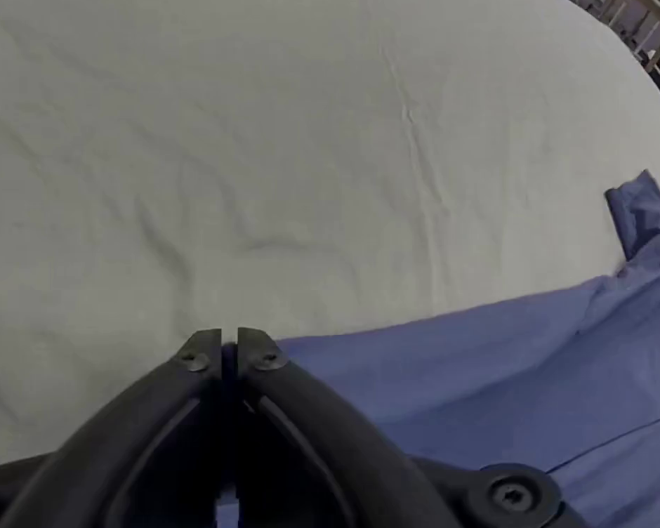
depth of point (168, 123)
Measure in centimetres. 23.1 cm
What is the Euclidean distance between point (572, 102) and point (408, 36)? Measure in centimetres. 29.6 cm
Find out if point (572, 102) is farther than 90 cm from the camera no
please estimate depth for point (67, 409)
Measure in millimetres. 154 mm
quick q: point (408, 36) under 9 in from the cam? no
